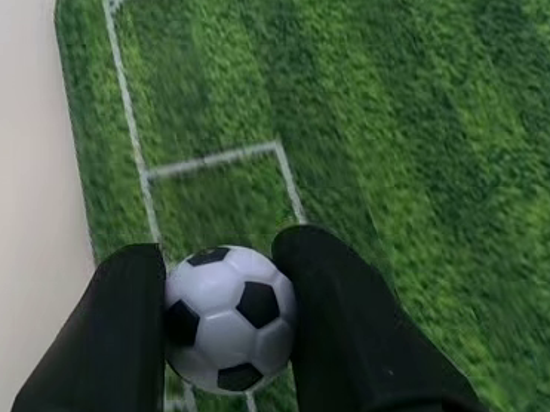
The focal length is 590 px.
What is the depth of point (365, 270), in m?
0.08
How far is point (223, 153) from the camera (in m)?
0.13
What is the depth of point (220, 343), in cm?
8.1
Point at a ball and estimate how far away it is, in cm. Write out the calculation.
Pixel: (229, 317)
Edges: (230, 246), (230, 394)
Size in pixels = 394 − 246 = 148 px
Physical size ≈ 2.2 cm
Distance = focal length × physical size / size in pixels = 590 × 2.2 / 148 = 8.8 cm
